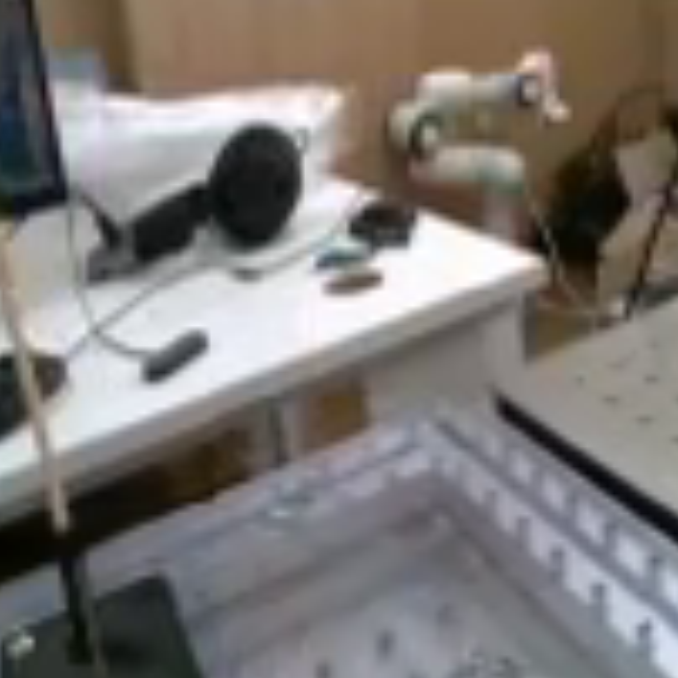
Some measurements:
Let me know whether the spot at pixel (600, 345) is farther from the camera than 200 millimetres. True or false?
true
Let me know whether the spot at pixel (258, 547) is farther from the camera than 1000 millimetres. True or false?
false
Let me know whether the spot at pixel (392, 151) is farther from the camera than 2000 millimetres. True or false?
true
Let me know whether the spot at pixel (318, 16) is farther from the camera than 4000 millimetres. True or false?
false
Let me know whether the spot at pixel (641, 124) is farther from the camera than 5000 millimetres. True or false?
false
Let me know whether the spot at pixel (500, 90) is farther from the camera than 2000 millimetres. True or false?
true
